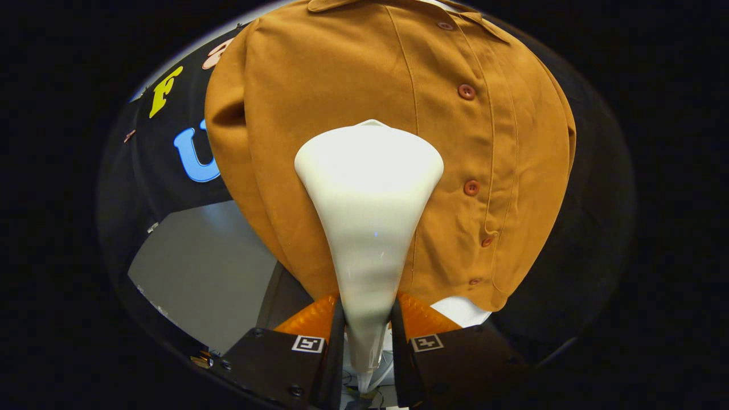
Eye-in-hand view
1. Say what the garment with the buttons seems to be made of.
It seems to be made of woven fabric.
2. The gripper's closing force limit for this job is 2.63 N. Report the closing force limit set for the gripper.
2.63 N
3. From this vantage point, how far off is the brown button-up shirt near [319, 102]?
10.2 cm.
4. Straight-line distance, the brown button-up shirt near [319, 102] to pixel [252, 135]?
5.8 cm.
5. what is distance between pixel [449, 192] and pixel [210, 219]
36.5 cm.
6. quick q: pixel [327, 337] under 4 cm from the cam? Answer yes or no.
No.
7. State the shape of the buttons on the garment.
Round
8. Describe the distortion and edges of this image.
Fisheye curve with black edges
